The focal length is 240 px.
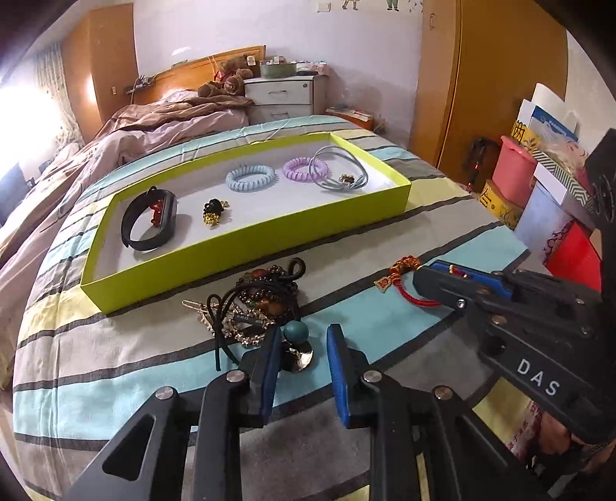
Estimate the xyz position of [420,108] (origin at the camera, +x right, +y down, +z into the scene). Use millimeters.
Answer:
(685, -964, 1049)

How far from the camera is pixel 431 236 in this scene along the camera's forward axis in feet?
0.618

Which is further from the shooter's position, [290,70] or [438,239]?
[290,70]

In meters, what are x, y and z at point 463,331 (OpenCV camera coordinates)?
(0.102, 0.040, 0.125)

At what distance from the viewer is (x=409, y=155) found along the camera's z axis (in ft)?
1.006

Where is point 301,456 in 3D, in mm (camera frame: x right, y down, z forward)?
(-2, 88, 87)

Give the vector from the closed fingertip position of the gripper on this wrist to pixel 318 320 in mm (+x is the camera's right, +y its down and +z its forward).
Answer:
(8, -5, 7)

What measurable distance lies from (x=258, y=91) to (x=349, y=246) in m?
1.323

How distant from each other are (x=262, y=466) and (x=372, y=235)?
0.178m

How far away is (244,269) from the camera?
165mm

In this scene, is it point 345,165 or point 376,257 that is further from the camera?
point 345,165

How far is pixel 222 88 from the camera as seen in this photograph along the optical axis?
1080 mm

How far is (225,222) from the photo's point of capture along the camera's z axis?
7.76 inches

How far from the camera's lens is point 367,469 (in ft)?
0.262

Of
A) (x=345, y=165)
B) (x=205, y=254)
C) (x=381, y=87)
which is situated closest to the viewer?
(x=205, y=254)

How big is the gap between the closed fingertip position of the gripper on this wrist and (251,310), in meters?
0.035

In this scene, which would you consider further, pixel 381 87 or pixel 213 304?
pixel 381 87

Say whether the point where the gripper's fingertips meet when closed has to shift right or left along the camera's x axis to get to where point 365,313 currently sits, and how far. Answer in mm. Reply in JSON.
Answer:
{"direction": "right", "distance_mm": 37}

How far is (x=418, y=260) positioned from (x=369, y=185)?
11.3 centimetres

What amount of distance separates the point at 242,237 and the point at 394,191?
12.7 centimetres

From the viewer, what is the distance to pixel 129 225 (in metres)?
0.173

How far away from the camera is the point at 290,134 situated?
0.366 metres

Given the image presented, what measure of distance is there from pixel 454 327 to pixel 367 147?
0.999ft

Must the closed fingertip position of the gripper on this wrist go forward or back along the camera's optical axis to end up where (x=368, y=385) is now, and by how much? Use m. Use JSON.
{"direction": "back", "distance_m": 0.058}

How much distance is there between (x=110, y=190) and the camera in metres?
0.282

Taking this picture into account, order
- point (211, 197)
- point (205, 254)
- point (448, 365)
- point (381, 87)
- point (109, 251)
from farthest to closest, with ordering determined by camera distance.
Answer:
point (381, 87) → point (211, 197) → point (109, 251) → point (205, 254) → point (448, 365)

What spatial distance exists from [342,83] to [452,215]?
1.573 meters
